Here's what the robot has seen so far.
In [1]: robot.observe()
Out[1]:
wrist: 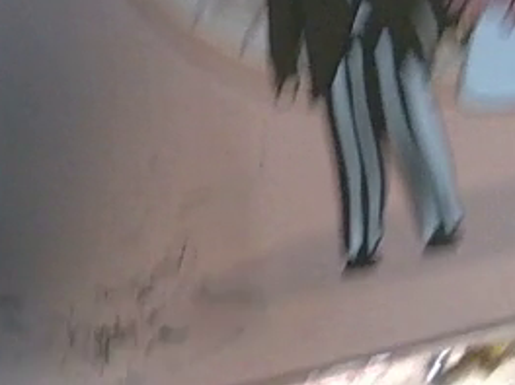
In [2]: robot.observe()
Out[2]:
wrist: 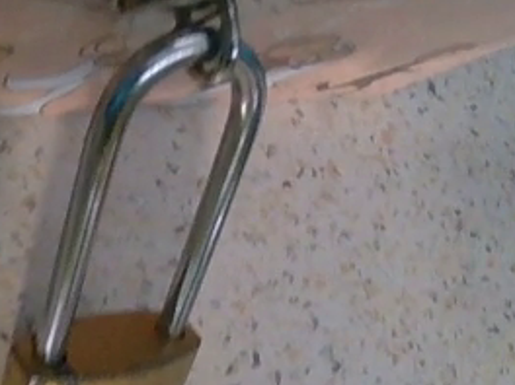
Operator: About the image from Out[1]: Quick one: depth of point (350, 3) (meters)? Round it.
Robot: 0.13
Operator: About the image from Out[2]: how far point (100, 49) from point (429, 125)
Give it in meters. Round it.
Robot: 0.13
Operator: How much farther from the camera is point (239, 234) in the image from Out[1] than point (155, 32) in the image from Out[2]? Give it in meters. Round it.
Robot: 0.04
